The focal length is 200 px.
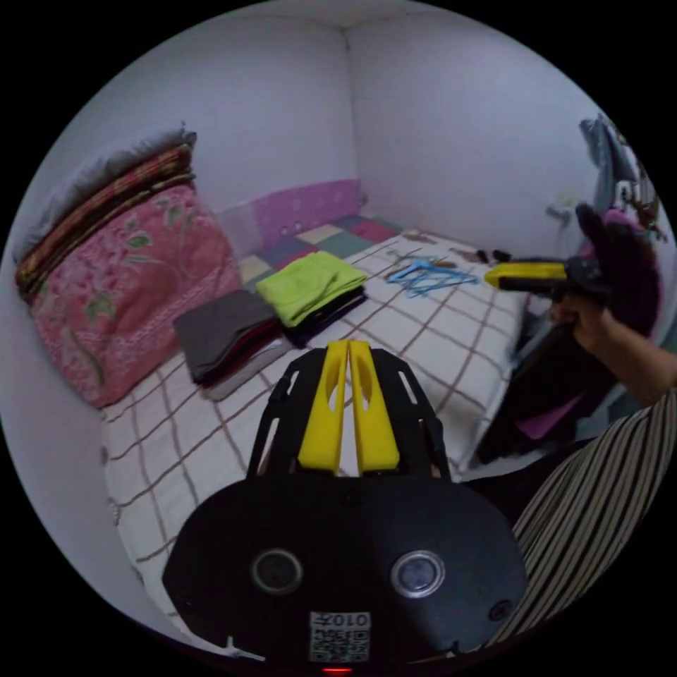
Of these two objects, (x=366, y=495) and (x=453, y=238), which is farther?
(x=453, y=238)

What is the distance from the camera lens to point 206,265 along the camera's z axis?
2.049 ft

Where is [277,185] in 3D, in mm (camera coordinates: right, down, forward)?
(-483, -1193, 1134)

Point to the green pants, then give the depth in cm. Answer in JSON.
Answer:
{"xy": [310, 283], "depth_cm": 67.2}

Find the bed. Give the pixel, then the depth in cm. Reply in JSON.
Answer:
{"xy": [451, 345], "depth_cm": 64.5}

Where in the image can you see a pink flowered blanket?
(113,282)

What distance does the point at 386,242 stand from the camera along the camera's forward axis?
1353 millimetres

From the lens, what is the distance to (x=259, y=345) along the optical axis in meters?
0.590

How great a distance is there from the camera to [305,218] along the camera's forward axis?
4.732 feet

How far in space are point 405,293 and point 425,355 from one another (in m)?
0.371

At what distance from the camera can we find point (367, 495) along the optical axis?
0.047 metres

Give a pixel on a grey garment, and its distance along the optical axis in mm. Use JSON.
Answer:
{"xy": [222, 331], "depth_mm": 530}

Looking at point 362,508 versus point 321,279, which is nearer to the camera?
point 362,508

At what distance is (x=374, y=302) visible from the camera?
0.853m

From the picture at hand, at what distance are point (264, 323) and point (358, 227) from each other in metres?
1.427

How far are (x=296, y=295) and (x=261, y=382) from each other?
317 millimetres

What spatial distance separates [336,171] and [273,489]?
207.6 cm

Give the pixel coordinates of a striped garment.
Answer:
[599,501]

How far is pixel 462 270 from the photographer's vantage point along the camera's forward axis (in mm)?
1016

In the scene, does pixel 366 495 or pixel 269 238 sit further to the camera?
pixel 269 238

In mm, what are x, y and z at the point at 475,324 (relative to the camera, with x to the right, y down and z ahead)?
(552, -89, 706)

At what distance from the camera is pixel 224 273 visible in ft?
2.312
